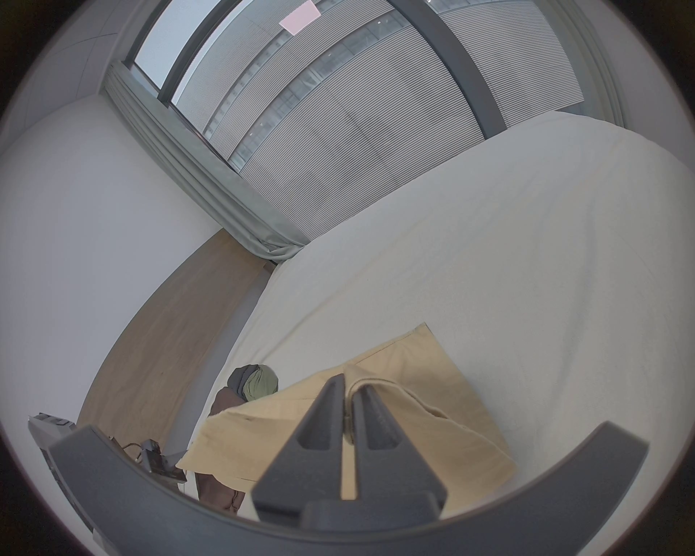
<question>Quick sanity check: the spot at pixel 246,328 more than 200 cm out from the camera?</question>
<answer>No</answer>
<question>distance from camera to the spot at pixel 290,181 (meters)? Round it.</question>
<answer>Roughly 1.05 m</answer>
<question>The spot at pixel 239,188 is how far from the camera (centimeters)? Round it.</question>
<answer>Roughly 96 cm</answer>
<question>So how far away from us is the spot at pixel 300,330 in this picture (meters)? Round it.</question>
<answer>Roughly 0.53 m</answer>
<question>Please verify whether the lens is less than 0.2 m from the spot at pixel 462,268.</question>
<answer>No</answer>
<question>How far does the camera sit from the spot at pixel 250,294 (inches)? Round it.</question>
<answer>Roughly 43 in</answer>
